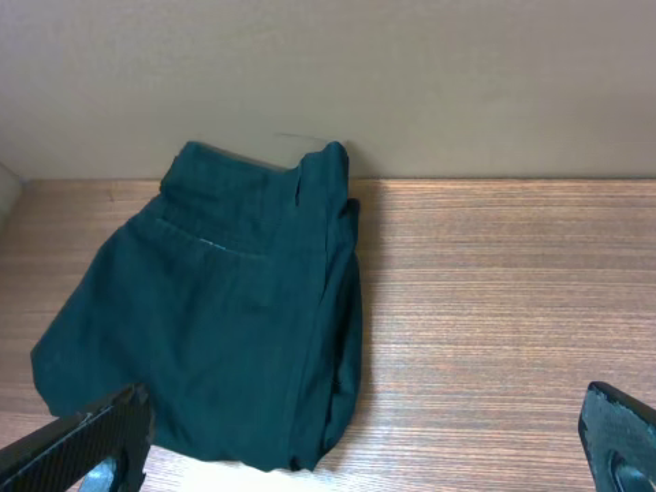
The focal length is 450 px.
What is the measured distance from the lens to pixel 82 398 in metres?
0.391

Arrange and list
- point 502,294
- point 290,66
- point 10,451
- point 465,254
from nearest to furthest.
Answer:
point 10,451
point 290,66
point 502,294
point 465,254

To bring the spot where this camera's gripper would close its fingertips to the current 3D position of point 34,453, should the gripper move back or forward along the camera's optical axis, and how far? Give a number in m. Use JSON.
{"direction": "back", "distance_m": 0.027}

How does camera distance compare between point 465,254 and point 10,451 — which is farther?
point 465,254

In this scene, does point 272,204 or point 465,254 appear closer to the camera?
point 465,254

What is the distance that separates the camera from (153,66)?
1.257 feet

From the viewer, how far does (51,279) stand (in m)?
0.533

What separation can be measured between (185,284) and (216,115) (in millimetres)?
162

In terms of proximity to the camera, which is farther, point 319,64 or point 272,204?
point 272,204

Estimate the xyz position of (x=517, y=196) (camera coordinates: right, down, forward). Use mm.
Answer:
(188, -50, 425)

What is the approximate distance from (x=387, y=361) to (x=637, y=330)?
0.208m

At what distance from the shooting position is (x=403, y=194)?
46.0 centimetres

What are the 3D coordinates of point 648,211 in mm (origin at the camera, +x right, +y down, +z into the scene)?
(296, -32, 381)

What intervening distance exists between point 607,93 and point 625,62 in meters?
0.030

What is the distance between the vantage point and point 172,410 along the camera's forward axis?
1.224ft

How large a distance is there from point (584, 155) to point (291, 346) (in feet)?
1.020

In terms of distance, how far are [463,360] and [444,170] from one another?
191mm

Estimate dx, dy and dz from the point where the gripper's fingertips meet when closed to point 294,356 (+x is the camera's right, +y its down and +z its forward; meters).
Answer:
(-0.034, 0.053, 0.259)

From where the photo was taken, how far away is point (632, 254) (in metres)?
0.367

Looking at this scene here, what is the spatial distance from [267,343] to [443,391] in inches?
5.91

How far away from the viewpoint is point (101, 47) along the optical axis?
374 millimetres

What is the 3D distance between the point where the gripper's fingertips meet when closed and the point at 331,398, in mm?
262

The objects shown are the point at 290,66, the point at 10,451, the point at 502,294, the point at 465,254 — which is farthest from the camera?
the point at 465,254

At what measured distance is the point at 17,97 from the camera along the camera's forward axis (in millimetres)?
461

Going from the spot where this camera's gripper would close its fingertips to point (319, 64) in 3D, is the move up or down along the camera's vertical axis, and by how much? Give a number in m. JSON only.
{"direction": "up", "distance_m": 0.175}

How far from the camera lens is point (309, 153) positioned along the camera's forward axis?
1.419 feet

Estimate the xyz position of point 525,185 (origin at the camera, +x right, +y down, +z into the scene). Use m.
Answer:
(0.198, -0.061, 0.428)
